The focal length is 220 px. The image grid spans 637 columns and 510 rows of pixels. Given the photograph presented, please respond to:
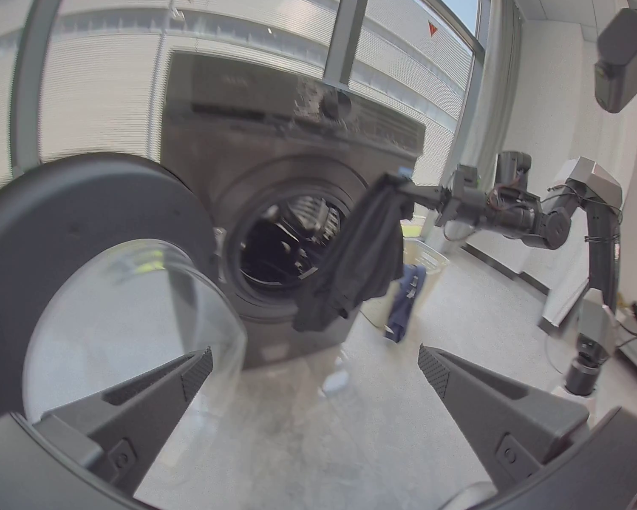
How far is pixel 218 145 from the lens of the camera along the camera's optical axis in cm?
31.5

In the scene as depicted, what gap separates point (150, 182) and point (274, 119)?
0.242 m

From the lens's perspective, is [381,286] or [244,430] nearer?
[381,286]

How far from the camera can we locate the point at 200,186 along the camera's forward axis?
0.340 metres

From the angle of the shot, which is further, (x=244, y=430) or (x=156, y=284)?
(x=244, y=430)

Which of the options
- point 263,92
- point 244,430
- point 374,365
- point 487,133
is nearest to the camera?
point 263,92

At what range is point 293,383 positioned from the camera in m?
0.693

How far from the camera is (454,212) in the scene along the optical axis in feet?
0.923

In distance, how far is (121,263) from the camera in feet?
0.502

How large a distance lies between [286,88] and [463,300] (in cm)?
164.0

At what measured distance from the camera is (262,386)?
0.656 meters

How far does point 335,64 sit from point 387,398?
149.7cm

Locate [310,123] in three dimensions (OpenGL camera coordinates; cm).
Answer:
(-1.3, 23.5, -35.6)

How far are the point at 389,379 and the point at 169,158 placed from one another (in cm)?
95.0

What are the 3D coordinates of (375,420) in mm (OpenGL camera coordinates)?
(191, -546, -623)

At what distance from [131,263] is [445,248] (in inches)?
92.99

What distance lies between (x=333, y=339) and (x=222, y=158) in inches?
28.08

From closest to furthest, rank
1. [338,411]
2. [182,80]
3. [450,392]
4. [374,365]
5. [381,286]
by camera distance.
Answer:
[450,392]
[182,80]
[381,286]
[338,411]
[374,365]

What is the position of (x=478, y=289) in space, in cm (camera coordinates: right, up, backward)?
(131.1, -29.7, -157.3)

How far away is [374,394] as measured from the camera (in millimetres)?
708

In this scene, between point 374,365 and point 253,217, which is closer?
point 253,217

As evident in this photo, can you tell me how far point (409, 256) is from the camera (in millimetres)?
1181

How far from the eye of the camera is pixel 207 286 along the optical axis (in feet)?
0.843
